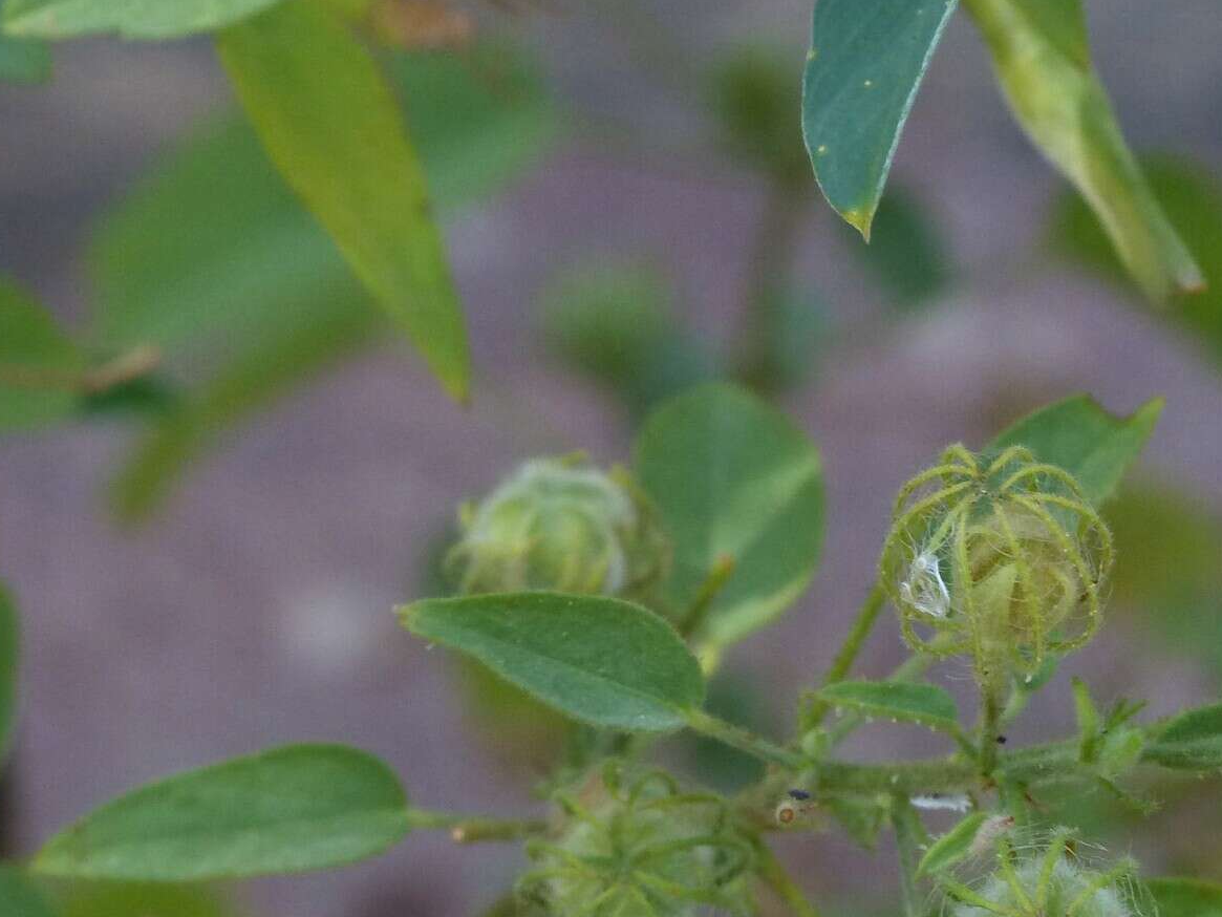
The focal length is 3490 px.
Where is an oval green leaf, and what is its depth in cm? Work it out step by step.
Pixel: (348, 165)
Edges: (272, 11), (465, 392)
Size in the image = √((465 - 272)² + (392 - 11)²) = 427 px
True size ≈ 1.8 cm
Distance = focal length × true size / size in the image = 3490 × 1.8 / 427 = 14.7 cm
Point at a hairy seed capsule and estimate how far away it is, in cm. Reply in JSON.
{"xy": [995, 562], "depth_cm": 12.9}
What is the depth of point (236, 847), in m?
0.14
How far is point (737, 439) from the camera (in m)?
0.16
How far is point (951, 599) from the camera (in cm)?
13.0
